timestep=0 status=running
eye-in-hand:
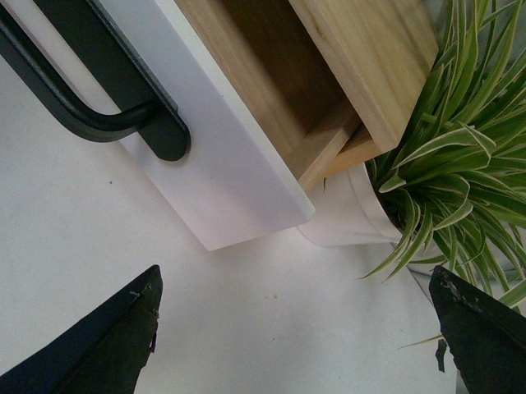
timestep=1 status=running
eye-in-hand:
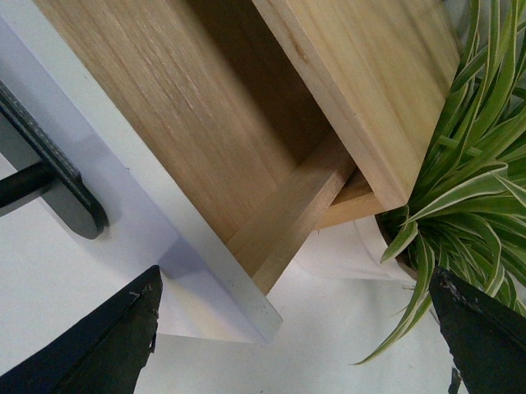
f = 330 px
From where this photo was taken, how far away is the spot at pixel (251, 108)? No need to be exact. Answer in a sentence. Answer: The picture puts the spot at pixel (251, 108) at a depth of 9 inches.
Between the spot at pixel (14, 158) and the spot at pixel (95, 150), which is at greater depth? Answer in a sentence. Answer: Between the spot at pixel (14, 158) and the spot at pixel (95, 150), the one lying at greater depth is the spot at pixel (14, 158).
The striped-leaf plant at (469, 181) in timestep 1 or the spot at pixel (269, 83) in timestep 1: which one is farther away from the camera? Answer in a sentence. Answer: Of the pair the striped-leaf plant at (469, 181) in timestep 1 and the spot at pixel (269, 83) in timestep 1, the one farther out is the spot at pixel (269, 83) in timestep 1.
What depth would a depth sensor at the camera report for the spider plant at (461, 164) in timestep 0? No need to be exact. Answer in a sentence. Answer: The spider plant at (461, 164) in timestep 0 sits 11 inches from the camera.
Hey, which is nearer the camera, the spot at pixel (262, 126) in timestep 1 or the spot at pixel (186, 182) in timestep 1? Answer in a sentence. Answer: Of the spot at pixel (262, 126) in timestep 1 and the spot at pixel (186, 182) in timestep 1, nearest the camera position is the spot at pixel (186, 182) in timestep 1.
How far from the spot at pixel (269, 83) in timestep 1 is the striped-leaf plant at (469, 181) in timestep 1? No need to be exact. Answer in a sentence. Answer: Going straight from the striped-leaf plant at (469, 181) in timestep 1 to the spot at pixel (269, 83) in timestep 1 covers 6 inches.
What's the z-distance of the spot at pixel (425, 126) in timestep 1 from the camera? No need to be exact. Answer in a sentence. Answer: The depth of the spot at pixel (425, 126) in timestep 1 is 7 inches.
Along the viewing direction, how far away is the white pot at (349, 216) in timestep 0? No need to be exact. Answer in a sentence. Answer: The white pot at (349, 216) in timestep 0 appears at a camera distance of 14 inches.
